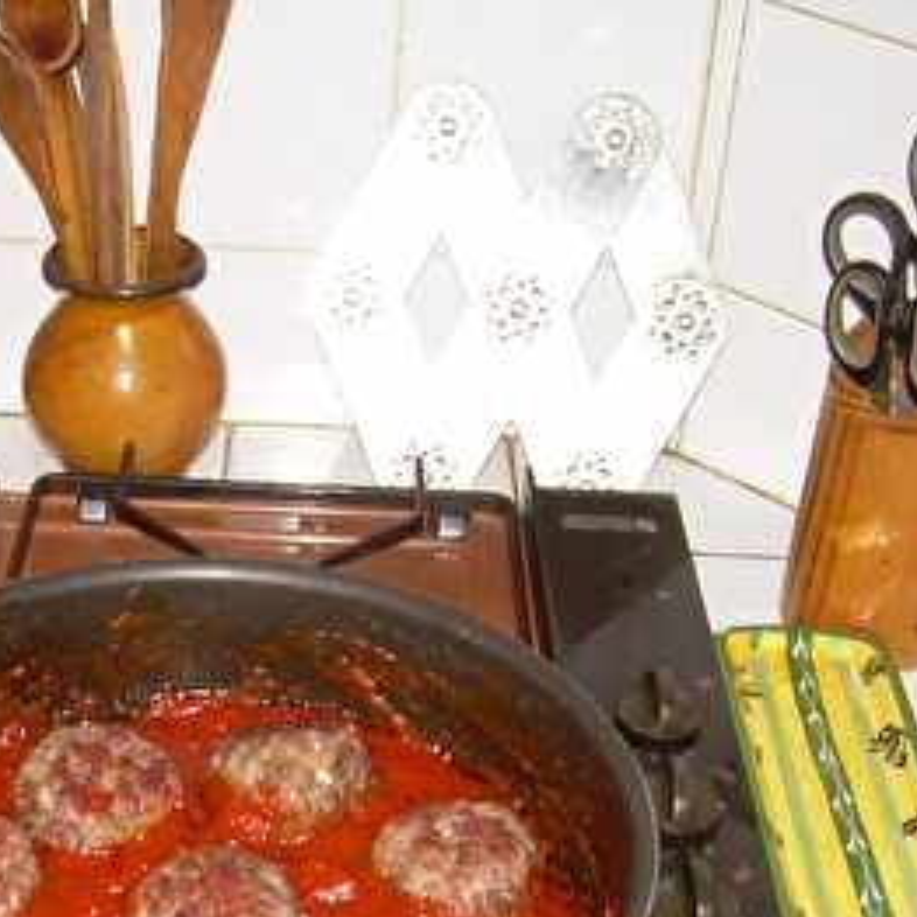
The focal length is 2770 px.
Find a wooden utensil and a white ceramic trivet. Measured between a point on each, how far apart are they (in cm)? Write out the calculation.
Wooden utensil: pixel (12, 106), depth ≈ 112.7 cm
White ceramic trivet: pixel (516, 295), depth ≈ 123.3 cm
Difference across the image ≈ 22.7 cm
Depth difference = 123.3 - 112.7 = 10.6 cm
Distance = √(difference across the image² + depth difference²) = √(22.7² + 10.6²) = 25.1 cm
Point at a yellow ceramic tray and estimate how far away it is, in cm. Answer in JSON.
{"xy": [869, 869], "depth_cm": 104.1}
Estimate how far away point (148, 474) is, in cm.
122.4
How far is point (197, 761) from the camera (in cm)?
109.4
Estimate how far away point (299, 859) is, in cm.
105.2
